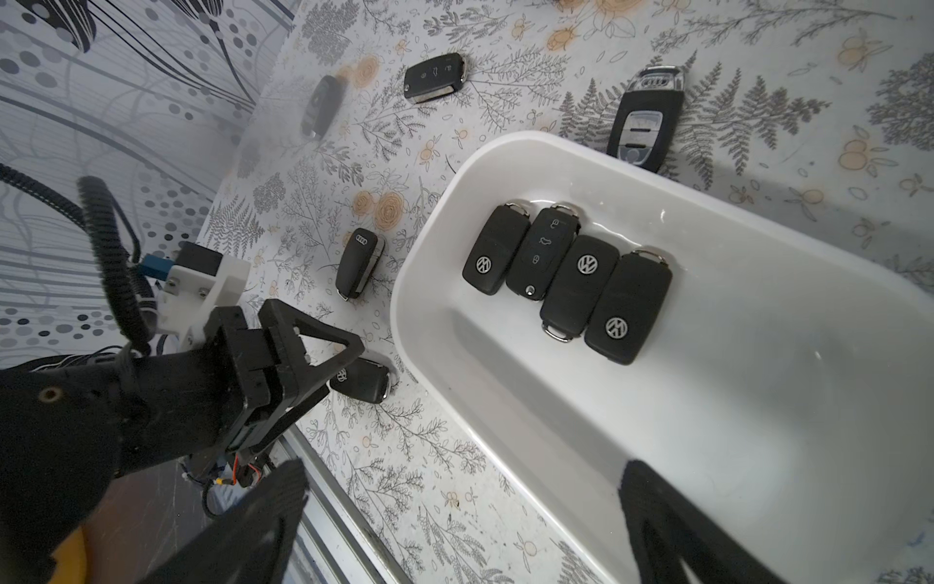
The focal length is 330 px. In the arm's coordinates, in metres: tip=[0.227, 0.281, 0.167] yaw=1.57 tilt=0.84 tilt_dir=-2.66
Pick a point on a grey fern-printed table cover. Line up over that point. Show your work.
Grey fern-printed table cover: at (802, 138)
Where the gripper would land: (564, 425)
Gap right in the image ≈ 0.149 m
Gap up in the image ≈ 0.156 m
Image right, in the arm's axes = (cos(yaw), sin(yaw)) = (cos(1.57), sin(1.57)) = (0.001, 1.000)
Image up, in the arm's axes = (-sin(yaw), cos(yaw)) = (-1.000, 0.001)
Move = gap right * image right + gap up * image up = 0.149 * (0.001, 1.000) + 0.156 * (-1.000, 0.001) = (-0.156, 0.149) m
Target = tip + move = (0.227, 0.281) + (-0.156, 0.149) = (0.071, 0.430) m
Length of the move = sqrt((-0.156)^2 + 0.149^2) = 0.216 m
Lined up before the move (within 0.02 m)? 0.216 >= 0.02, so no
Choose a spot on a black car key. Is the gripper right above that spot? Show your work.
Black car key: at (627, 309)
Where the gripper would land: (564, 425)
Gap right in the image ≈ 0.047 m
Gap up in the image ≈ 0.067 m
Image right, in the arm's axes = (cos(yaw), sin(yaw)) = (cos(1.57), sin(1.57)) = (0.001, 1.000)
Image up, in the arm's axes = (-sin(yaw), cos(yaw)) = (-1.000, 0.001)
Move = gap right * image right + gap up * image up = 0.047 * (0.001, 1.000) + 0.067 * (-1.000, 0.001) = (-0.067, 0.047) m
Target = tip + move = (0.227, 0.281) + (-0.067, 0.047) = (0.160, 0.328) m
Length of the move = sqrt((-0.067)^2 + 0.047^2) = 0.082 m
Lined up (within 0.02 m)? 0.082 >= 0.02, so no
